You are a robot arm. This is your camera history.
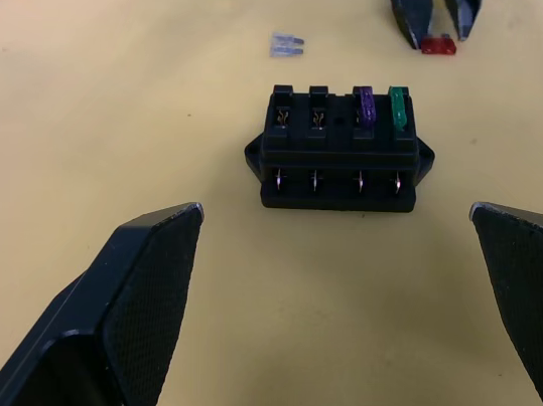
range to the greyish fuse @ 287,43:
23.7cm
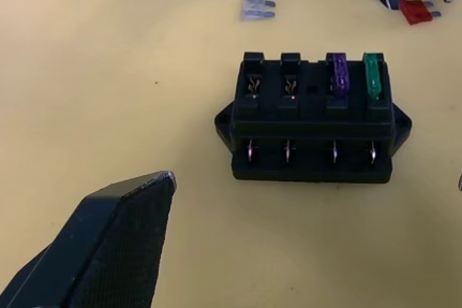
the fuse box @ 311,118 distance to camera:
16.0cm
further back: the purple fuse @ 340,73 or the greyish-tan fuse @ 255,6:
the greyish-tan fuse
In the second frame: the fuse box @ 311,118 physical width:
4.9cm
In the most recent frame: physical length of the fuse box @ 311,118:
8.4cm
